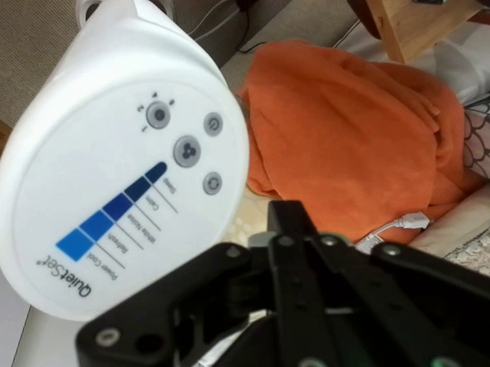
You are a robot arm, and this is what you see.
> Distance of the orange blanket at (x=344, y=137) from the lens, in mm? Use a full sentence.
The orange blanket at (x=344, y=137) has a depth from the camera of 523 mm.
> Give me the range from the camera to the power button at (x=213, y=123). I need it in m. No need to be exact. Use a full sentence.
The power button at (x=213, y=123) is at a depth of 0.20 m.
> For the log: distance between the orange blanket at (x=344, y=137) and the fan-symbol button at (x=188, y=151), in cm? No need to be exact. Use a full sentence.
Measured in 3D, the distance from the orange blanket at (x=344, y=137) to the fan-symbol button at (x=188, y=151) is 39 cm.
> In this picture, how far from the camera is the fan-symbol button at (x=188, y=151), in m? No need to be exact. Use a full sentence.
The estimated depth of the fan-symbol button at (x=188, y=151) from the camera is 0.19 m.
